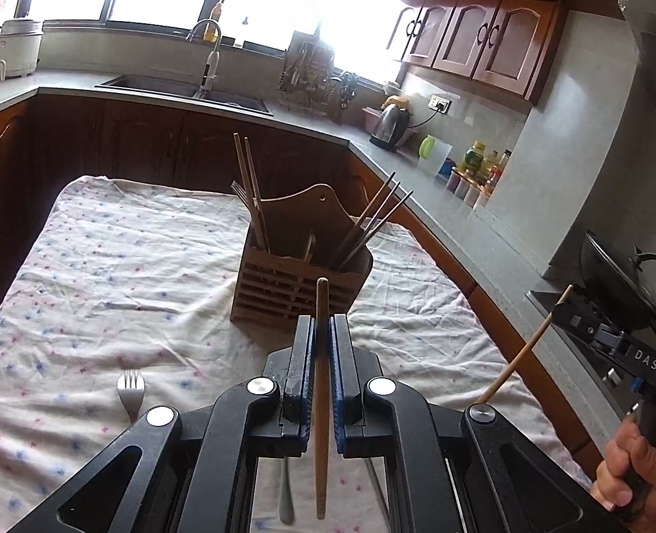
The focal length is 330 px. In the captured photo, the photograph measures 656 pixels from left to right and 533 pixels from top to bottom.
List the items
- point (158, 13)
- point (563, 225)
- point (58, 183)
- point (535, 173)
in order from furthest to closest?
point (158, 13) > point (58, 183) > point (535, 173) > point (563, 225)

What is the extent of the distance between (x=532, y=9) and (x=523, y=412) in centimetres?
126.3

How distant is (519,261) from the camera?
2.838 ft

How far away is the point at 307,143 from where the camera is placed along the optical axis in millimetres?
1329

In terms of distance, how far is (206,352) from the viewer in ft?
1.159

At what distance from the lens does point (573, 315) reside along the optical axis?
20.3 centimetres

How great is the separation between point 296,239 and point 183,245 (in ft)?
0.677

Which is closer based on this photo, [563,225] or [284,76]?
[563,225]

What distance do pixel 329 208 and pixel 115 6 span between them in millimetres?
2059

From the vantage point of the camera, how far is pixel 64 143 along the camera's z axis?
967 mm

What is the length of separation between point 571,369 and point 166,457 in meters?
0.685

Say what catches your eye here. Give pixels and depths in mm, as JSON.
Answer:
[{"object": "wooden holder", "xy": [300, 283], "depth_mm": 381}]

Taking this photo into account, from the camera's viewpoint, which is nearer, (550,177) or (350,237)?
(350,237)

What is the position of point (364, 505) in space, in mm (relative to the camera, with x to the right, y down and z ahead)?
(39, 244, 264)

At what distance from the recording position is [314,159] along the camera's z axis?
1382 millimetres

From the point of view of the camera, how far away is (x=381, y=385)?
0.079 metres

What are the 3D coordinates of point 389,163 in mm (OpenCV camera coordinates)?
(247, -407, 1243)

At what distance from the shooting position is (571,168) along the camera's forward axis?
29.38 inches
